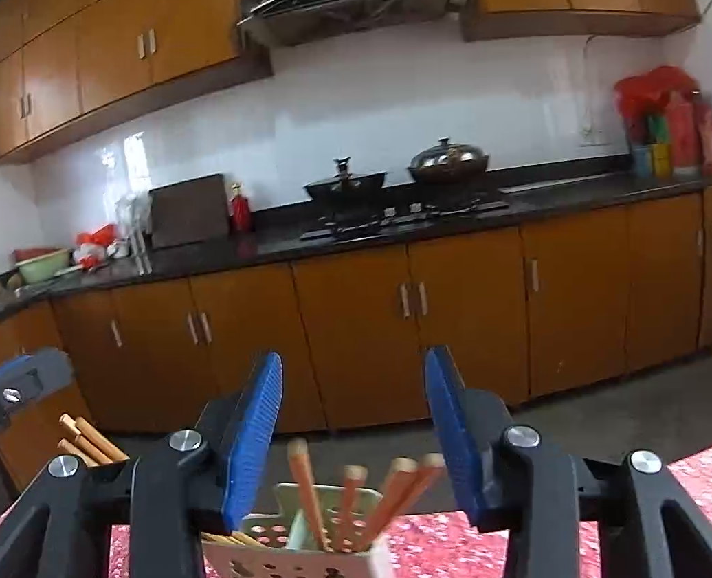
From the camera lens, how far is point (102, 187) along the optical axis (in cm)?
196.8

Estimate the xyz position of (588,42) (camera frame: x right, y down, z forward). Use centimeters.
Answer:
(113.1, -115.7, 155.9)

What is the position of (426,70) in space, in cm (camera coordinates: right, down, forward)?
(31.6, -96.2, 168.5)

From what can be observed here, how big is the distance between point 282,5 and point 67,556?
5.265 ft

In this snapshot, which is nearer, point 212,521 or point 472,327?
point 212,521

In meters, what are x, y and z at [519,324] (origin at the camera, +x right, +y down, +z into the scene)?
(0.561, 0.130, 1.388)

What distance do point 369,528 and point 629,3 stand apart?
1958mm

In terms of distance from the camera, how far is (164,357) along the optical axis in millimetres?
1531

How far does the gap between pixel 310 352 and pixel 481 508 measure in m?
1.430

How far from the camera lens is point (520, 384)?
4.803 feet

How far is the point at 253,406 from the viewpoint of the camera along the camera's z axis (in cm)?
9.7

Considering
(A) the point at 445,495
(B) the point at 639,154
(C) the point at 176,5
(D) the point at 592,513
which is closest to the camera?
(D) the point at 592,513

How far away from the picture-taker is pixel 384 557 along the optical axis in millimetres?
262

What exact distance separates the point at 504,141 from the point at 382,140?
55.3 cm

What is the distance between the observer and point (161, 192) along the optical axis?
1.877m

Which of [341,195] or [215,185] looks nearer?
[341,195]

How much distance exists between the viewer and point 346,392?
4.984 ft

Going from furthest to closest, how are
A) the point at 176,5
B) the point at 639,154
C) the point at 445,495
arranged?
the point at 639,154, the point at 176,5, the point at 445,495

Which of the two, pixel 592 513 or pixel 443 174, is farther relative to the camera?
pixel 443 174

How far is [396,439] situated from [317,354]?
447 millimetres

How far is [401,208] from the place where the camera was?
60.48 inches

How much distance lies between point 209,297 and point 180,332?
19.8 centimetres

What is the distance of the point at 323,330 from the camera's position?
1447 mm
